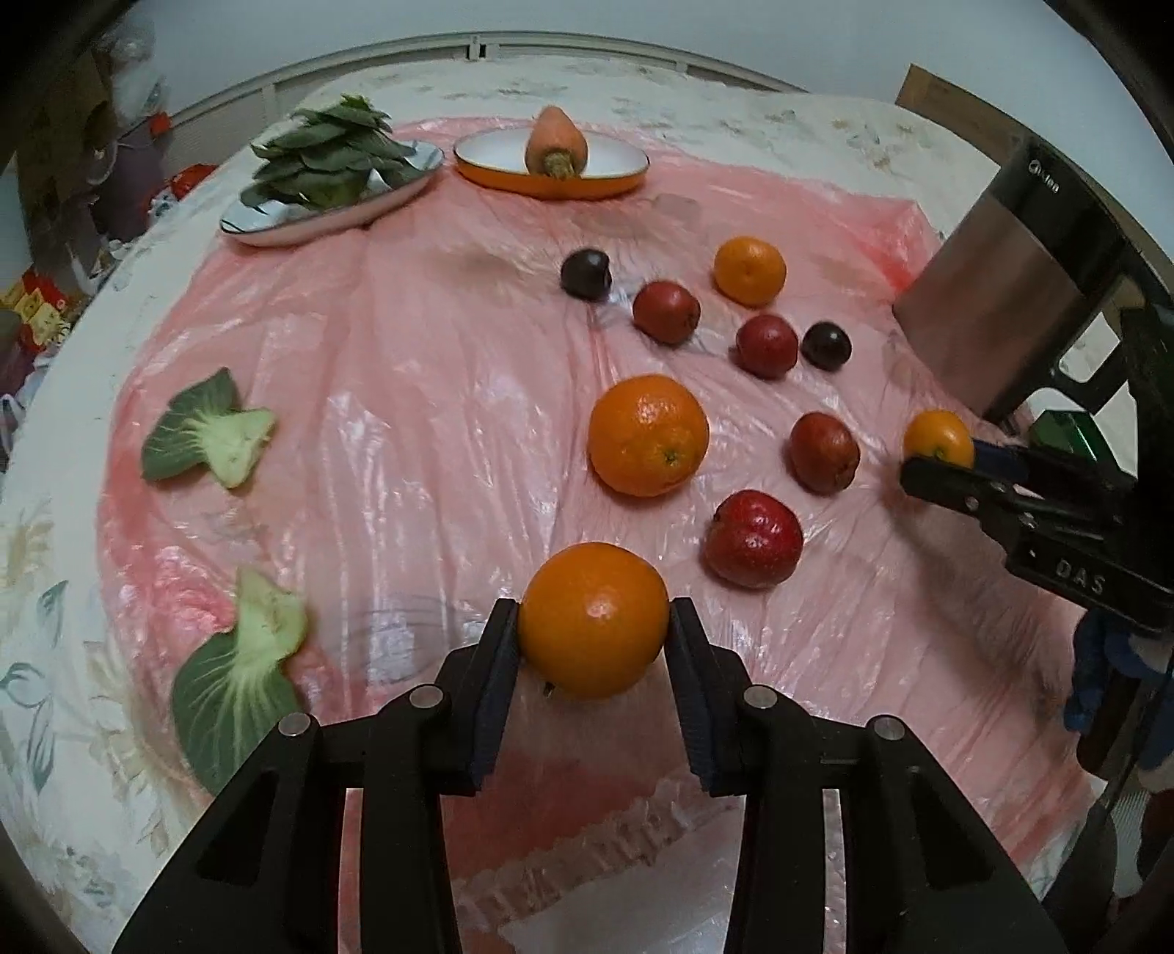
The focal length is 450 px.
Judging by the image, how wide do you think the small orange at x=650, y=428 is? I need it in centimetres.
Answer: 4.4 centimeters
How far back from the lens is the pink plastic sheet at x=425, y=365? I need it in centimetres.
Answer: 17.1 centimeters
Which has the lower depth value, the red apple at x=752, y=548 or the carrot at x=556, y=147?
Answer: the red apple
